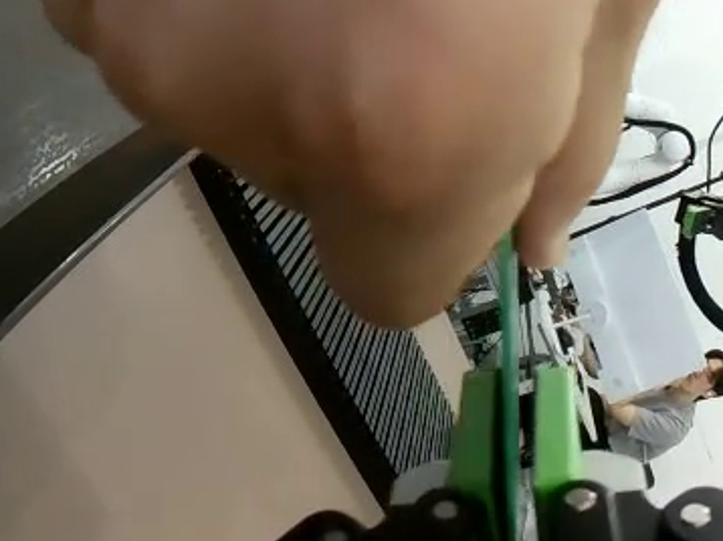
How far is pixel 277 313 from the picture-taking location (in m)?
0.466

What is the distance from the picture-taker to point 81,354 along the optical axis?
0.297m

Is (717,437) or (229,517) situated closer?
(229,517)

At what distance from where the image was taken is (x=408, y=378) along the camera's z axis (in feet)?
1.998

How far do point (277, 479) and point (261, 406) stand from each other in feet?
0.142

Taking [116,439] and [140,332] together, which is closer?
[116,439]

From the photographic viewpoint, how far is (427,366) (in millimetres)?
669

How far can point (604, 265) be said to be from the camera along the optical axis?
2.494 metres

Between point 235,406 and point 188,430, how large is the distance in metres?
0.048

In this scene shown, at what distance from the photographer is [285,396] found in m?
0.450

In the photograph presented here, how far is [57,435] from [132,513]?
0.049m

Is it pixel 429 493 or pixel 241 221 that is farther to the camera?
pixel 241 221

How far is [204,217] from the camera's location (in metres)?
0.433

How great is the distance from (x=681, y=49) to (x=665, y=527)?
425.2 cm

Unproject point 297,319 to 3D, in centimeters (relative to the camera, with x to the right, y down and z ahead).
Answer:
(-4.1, 3.2, 46.7)

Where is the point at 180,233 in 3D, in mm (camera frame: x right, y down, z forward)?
(-101, -20, 402)

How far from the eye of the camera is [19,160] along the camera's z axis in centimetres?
29.5
